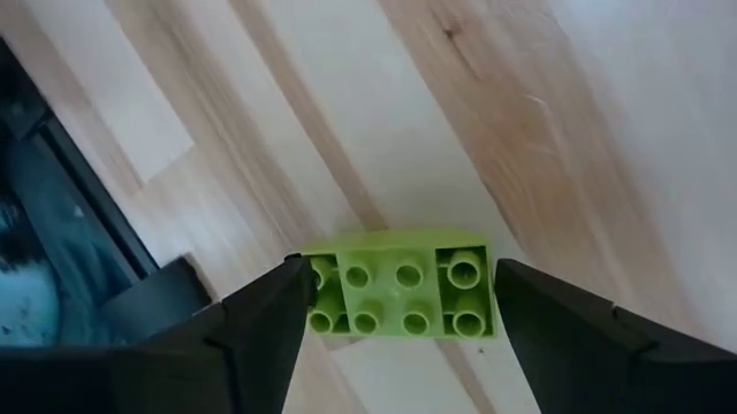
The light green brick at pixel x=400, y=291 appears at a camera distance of 11cm.
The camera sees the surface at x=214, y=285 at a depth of 16cm.
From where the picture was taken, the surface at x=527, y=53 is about 11cm away.
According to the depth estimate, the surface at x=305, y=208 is 14cm from the camera.
